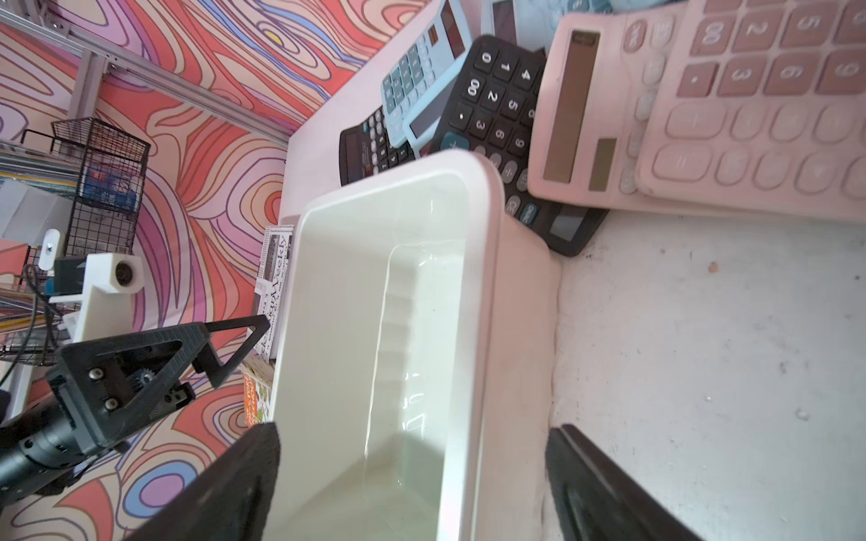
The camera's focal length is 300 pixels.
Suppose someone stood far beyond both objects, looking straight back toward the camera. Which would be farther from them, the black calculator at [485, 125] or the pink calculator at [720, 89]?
the pink calculator
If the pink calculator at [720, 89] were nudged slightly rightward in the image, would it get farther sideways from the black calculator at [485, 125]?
yes
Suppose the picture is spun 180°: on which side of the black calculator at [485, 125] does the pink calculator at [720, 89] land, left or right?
left
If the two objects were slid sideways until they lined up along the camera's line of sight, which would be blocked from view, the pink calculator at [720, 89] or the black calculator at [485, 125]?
the black calculator
